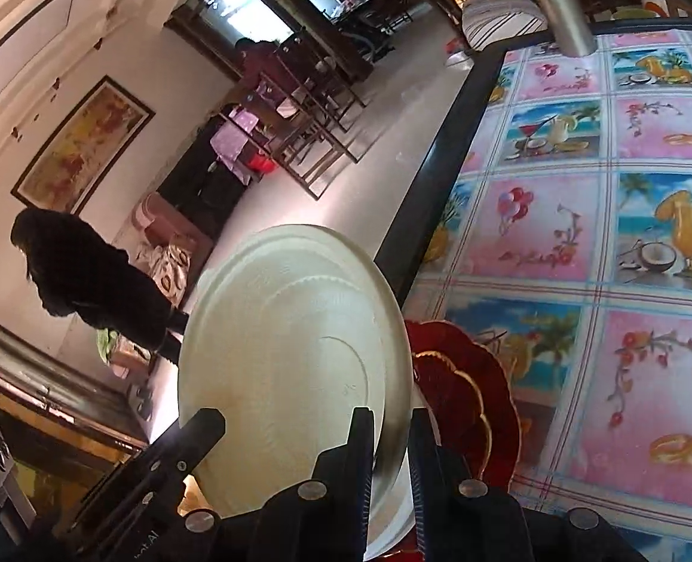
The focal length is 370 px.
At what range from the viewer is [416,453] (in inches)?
3.60

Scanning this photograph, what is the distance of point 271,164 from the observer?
12.023 feet

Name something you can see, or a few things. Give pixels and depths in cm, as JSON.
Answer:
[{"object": "bench", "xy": [294, 134], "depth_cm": 234.2}, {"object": "red scalloped plate", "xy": [466, 390], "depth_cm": 23.7}]

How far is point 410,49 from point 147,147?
332.3 centimetres

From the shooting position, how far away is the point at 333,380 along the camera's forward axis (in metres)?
0.19

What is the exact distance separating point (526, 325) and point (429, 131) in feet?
7.00

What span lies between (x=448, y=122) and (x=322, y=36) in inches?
154.23

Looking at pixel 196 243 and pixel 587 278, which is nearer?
pixel 587 278

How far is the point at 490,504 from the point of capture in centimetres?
6.4

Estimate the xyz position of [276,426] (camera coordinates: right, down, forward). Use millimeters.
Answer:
(-40, 80, 193)

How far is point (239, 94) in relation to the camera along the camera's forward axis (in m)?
1.98

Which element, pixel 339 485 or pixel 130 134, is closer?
pixel 339 485

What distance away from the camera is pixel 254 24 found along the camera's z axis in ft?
12.13

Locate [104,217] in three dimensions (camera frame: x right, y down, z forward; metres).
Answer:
(-2.886, -0.838, 3.664)

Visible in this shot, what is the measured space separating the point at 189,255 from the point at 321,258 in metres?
3.69

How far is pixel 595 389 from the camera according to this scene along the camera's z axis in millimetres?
197

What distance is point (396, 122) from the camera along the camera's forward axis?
249.2cm

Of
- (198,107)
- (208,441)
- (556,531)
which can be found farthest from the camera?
(198,107)
